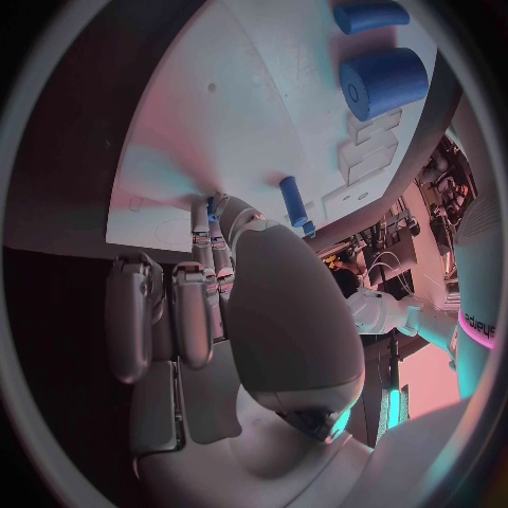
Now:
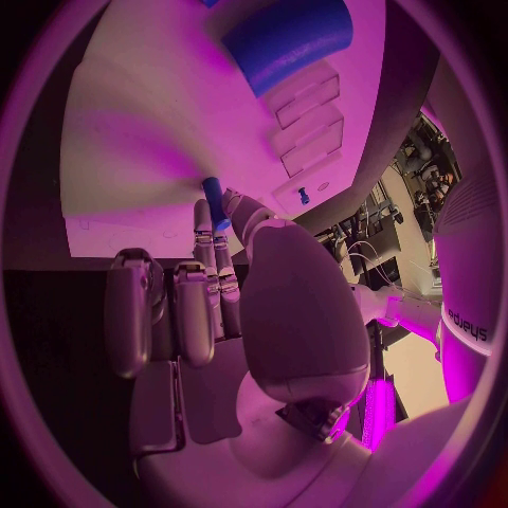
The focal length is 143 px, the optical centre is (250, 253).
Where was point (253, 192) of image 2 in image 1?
[306, 196]
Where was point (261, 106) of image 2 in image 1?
[344, 122]
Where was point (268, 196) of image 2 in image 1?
[318, 200]
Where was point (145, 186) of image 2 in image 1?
[222, 171]
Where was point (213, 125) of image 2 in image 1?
[305, 127]
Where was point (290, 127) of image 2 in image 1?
[362, 144]
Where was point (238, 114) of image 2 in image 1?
[326, 124]
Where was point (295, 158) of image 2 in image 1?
[357, 170]
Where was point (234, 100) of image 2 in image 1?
[328, 111]
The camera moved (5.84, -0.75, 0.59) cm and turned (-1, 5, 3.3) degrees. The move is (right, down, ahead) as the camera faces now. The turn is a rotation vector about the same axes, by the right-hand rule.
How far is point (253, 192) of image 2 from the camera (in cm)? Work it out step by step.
Same point in image 1: (306, 196)
Lens distortion: too large to triangulate
Estimated depth ≈ 18.3 cm
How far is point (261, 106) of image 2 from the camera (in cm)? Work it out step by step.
Same point in image 1: (344, 122)
Lens distortion: too large to triangulate
Estimated depth ≈ 8.6 cm
